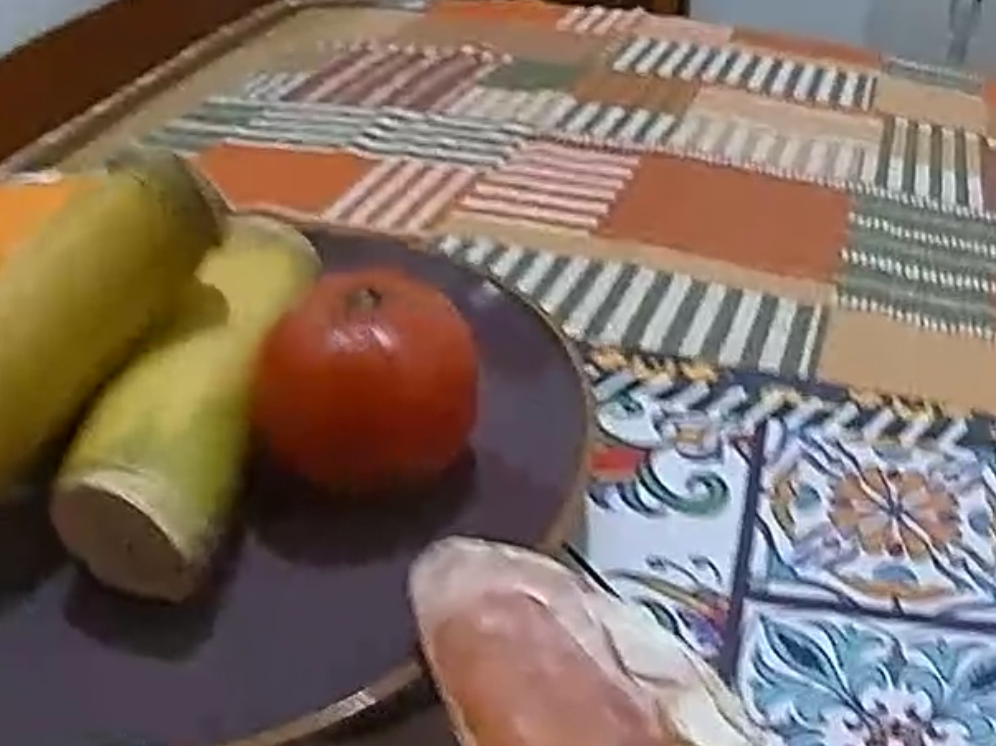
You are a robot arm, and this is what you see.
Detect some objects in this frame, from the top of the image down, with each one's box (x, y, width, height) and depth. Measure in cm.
- yellow-green sugarcane piece: [50, 216, 270, 386], 17.2 cm
- red tomato: [253, 269, 226, 224], 19.2 cm

